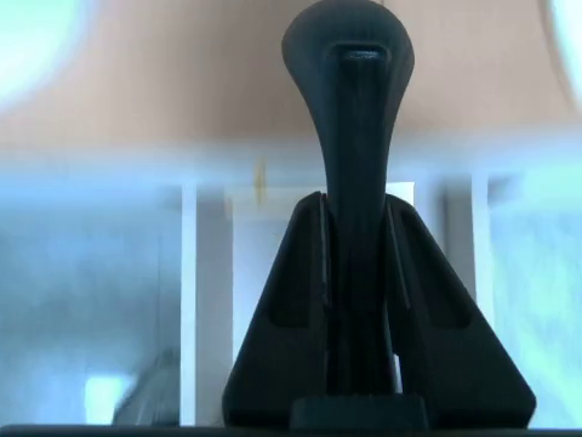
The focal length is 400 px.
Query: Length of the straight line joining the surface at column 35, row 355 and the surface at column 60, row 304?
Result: They're about 14.4 cm apart.
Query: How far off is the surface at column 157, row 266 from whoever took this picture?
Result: Looks like 102.8 cm.
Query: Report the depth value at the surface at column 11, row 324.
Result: I'd say 109.6 cm.
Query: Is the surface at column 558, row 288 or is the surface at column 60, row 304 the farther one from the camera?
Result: I think the surface at column 60, row 304.
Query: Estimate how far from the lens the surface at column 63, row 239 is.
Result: About 108.4 cm from the camera.
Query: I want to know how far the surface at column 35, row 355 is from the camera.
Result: About 107.5 cm from the camera.
